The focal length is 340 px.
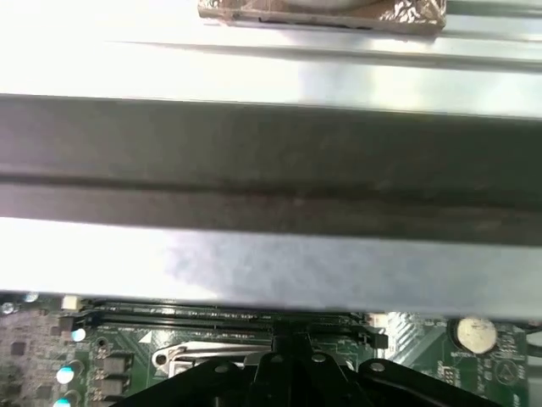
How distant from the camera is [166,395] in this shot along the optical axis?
0.09 meters

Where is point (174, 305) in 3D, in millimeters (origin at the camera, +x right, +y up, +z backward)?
(-49, -51, -174)

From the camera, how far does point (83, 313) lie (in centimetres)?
16.0

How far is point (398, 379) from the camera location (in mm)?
99

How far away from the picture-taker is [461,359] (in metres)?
0.17

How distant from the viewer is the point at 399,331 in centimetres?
17.4

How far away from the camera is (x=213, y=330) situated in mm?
173

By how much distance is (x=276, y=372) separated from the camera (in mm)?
102

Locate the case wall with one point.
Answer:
[271, 160]

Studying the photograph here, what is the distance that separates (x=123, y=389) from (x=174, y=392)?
0.10 meters

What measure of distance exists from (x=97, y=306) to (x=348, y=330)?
129 mm

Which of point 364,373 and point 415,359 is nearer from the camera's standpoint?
point 364,373

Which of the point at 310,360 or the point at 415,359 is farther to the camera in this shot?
the point at 415,359

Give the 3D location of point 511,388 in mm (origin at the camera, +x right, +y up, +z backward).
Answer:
(125, -93, -171)

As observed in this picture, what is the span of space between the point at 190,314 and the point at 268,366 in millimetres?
79

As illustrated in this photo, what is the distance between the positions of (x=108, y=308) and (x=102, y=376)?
3.5 cm

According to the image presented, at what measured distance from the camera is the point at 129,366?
6.73 inches
